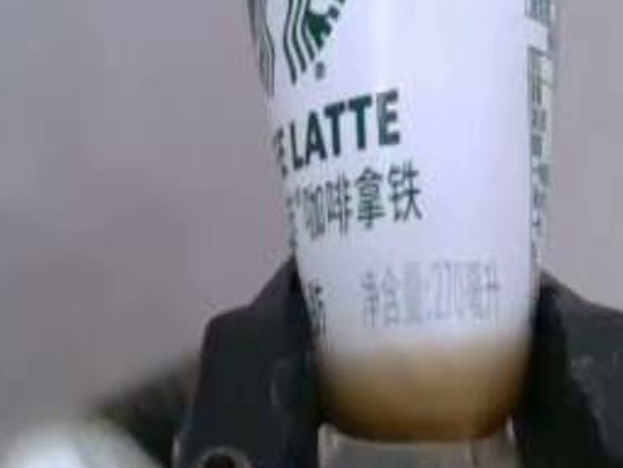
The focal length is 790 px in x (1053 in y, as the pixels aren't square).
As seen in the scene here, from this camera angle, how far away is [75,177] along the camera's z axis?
85.0 centimetres

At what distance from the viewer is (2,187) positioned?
81.1cm

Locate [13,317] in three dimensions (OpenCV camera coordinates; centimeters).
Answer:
(-32.0, 6.9, 85.9)

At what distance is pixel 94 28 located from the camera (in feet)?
2.67

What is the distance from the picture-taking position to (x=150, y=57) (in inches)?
33.74

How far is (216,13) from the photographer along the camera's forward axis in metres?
0.88

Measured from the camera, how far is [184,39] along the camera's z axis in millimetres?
872

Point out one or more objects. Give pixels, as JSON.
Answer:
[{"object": "bottle", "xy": [404, 137]}]

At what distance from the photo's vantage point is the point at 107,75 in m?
0.84

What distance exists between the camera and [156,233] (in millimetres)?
922
